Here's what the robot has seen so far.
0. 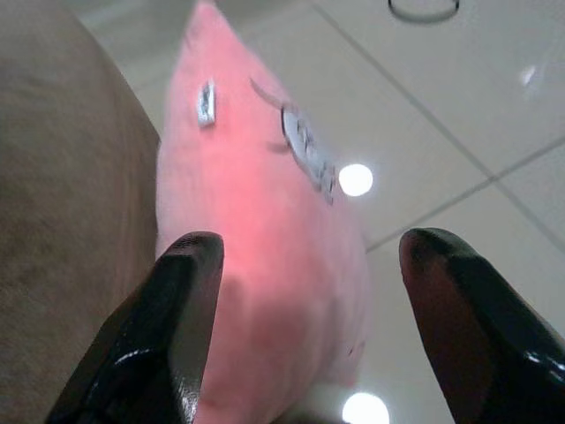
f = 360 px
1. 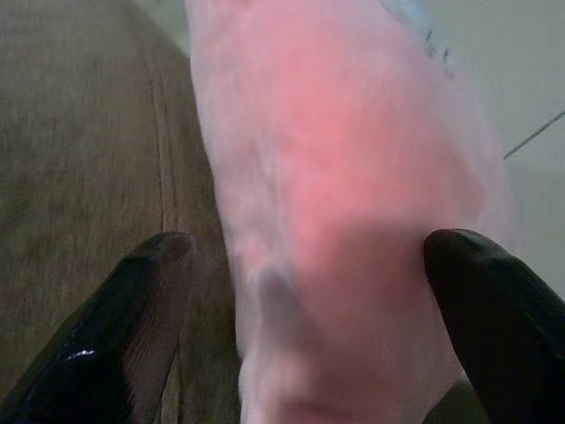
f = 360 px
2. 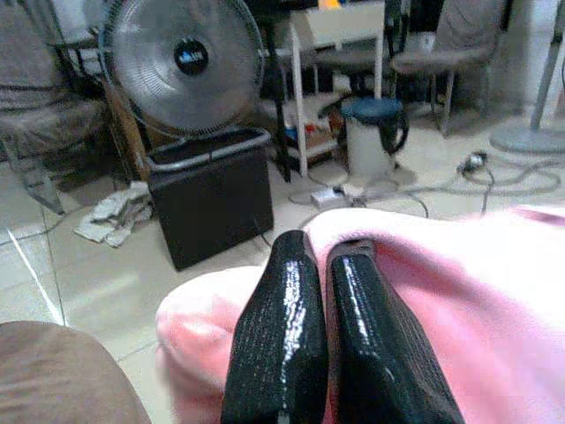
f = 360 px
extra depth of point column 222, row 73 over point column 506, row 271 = 94.7 cm
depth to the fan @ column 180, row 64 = 96.8 cm
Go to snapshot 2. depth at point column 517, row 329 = 8.8 cm
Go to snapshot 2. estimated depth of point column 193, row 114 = 105.4 cm
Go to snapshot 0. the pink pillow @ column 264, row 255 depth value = 18.9 cm
